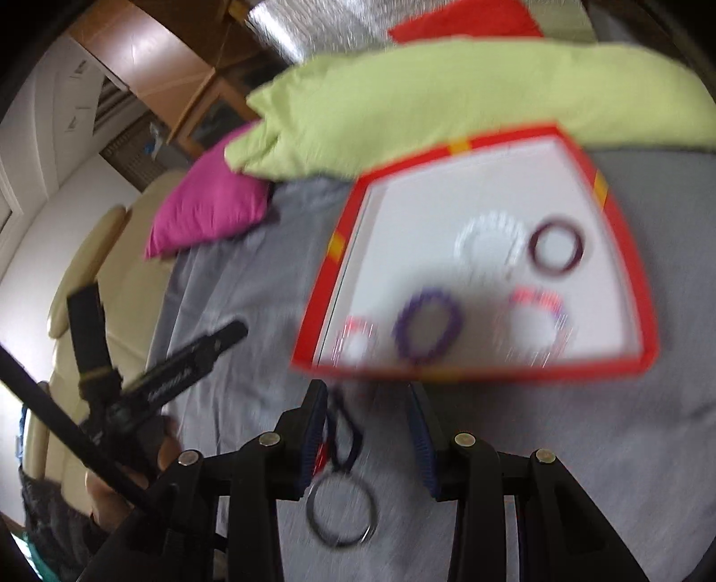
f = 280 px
depth at the spot at <536, 294> (centimeters): 15
the spot at <533, 192> distance from viewpoint (centimeters): 19
the spot at <360, 491> range from camera (centimeters): 16
estimated 3D distance, the spot at <177, 291> to the spot at <536, 294> (centimeters): 74
closer to camera (the spot at <197, 208> vs the spot at <568, 450>): spot at <568, 450>
the spot at <211, 234> range from camera (centimeters): 53
dist the spot at <568, 450> to the spot at <211, 234> (centimeters): 66
